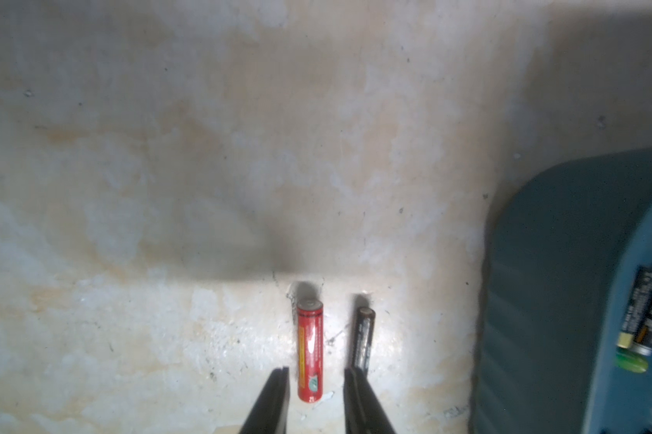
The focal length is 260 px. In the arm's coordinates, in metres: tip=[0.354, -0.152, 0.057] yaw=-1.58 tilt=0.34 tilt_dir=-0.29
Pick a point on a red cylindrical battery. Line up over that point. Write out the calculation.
Red cylindrical battery: pixel (307, 307)
Going straight down, the gripper lands at: (317, 336)
Error right in the picture ≈ -0.004 m
Error up in the picture ≈ 0.013 m
Picture right, in the arm's axes = (cos(yaw), sin(yaw)) = (cos(-1.58), sin(-1.58)) = (-0.009, -1.000)
Picture up, in the arm's axes = (-sin(yaw), cos(yaw)) = (1.000, -0.009)
Move = error right × picture right + error up × picture up = -0.004 × (-0.009, -1.000) + 0.013 × (1.000, -0.009) = (0.013, 0.004) m
Goal = tip + move = (0.354, -0.152) + (0.013, 0.004) = (0.367, -0.148) m
Length of the move = √(0.013² + 0.004²) = 0.014 m
Already lined up (within 0.02 m)? 0.014 < 0.02, so yes
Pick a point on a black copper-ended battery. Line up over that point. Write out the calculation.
Black copper-ended battery: pixel (364, 313)
Going straight down, the gripper lands at: (317, 336)
Error right in the picture ≈ 0.025 m
Error up in the picture ≈ 0.007 m
Picture right, in the arm's axes = (cos(yaw), sin(yaw)) = (cos(-1.58), sin(-1.58)) = (-0.009, -1.000)
Picture up, in the arm's axes = (-sin(yaw), cos(yaw)) = (1.000, -0.009)
Move = error right × picture right + error up × picture up = 0.025 × (-0.009, -1.000) + 0.007 × (1.000, -0.009) = (0.007, -0.025) m
Goal = tip + move = (0.354, -0.152) + (0.007, -0.025) = (0.361, -0.177) m
Length of the move = √(0.007² + (-0.025)²) = 0.026 m
Already lined up (within 0.02 m)? 0.026 ≥ 0.02, so no
